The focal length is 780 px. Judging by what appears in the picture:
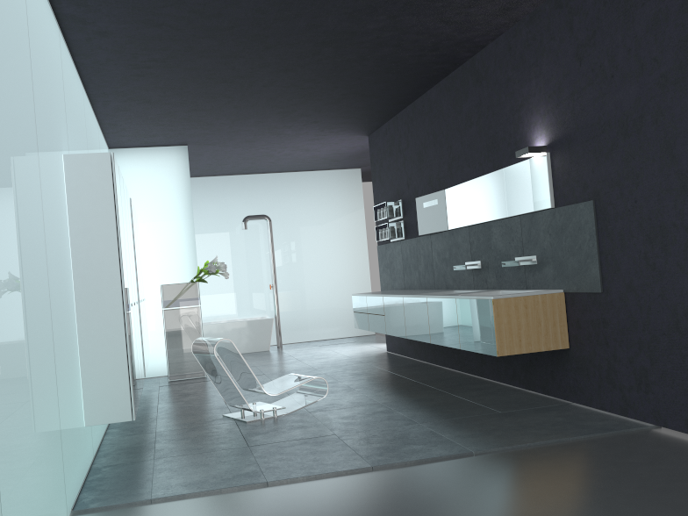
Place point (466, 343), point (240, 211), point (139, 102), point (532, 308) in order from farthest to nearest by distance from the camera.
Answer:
point (240, 211)
point (139, 102)
point (466, 343)
point (532, 308)

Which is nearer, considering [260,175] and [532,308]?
[532,308]

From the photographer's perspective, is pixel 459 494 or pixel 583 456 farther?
pixel 583 456

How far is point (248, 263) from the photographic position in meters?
16.9

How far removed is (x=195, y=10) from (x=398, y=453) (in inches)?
161

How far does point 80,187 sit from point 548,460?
166 inches

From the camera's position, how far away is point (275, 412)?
8040 mm

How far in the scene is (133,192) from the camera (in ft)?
41.8

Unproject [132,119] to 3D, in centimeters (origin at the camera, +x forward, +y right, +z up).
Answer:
(1078, -292, 191)

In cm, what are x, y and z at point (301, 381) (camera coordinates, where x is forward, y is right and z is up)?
(828, -45, -131)

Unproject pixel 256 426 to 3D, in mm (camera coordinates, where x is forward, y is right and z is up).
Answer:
(7562, -849, -1643)

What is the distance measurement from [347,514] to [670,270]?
3035mm

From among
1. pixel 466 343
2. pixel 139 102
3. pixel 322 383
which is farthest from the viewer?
pixel 139 102

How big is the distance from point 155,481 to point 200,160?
9.66 meters

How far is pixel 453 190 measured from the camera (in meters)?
9.82

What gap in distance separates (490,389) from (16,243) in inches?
230

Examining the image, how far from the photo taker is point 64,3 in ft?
20.8

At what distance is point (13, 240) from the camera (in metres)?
3.95

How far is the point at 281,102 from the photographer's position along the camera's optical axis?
10.5 meters

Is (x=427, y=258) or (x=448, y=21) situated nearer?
(x=448, y=21)

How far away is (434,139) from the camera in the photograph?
34.2 ft

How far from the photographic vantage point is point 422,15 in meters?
7.38

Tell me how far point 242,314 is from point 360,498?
39.9ft
